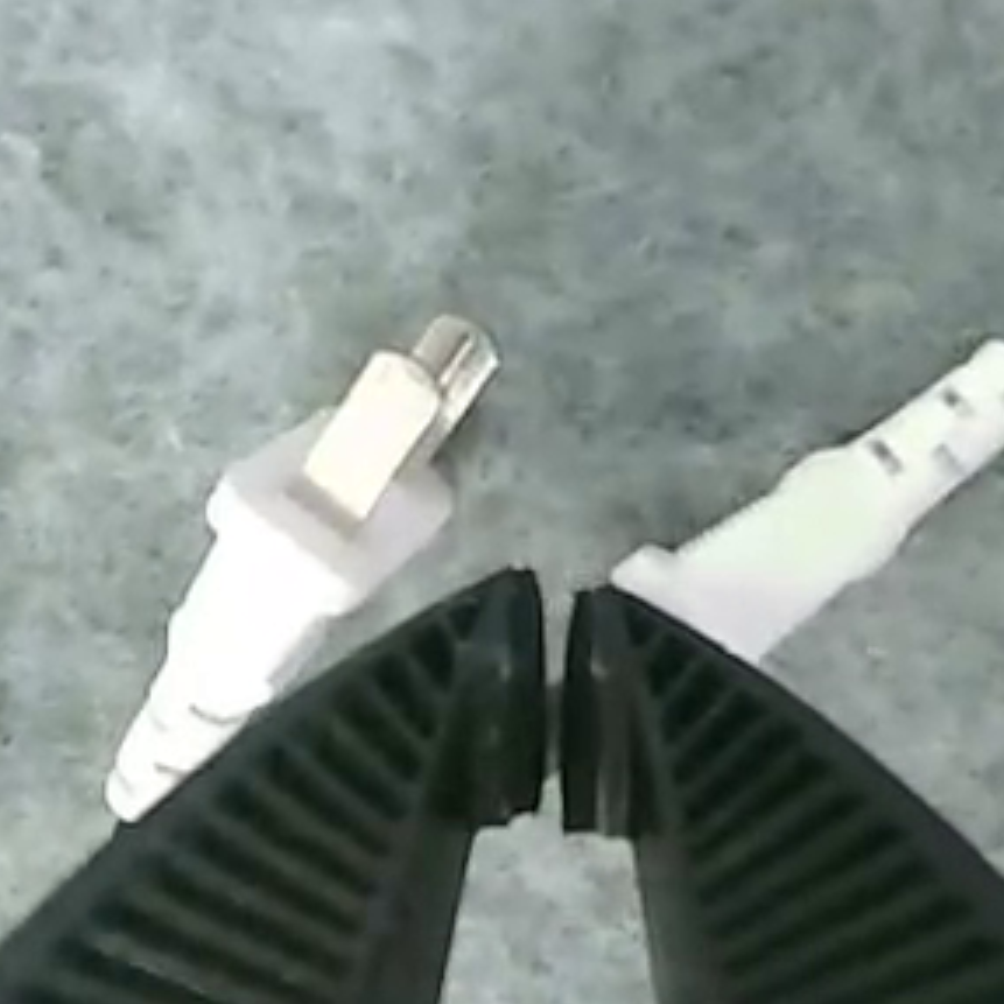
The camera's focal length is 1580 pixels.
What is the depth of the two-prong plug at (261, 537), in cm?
12.6
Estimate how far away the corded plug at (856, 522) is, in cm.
12.2
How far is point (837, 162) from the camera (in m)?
0.135
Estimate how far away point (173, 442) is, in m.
0.143
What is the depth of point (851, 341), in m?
0.138
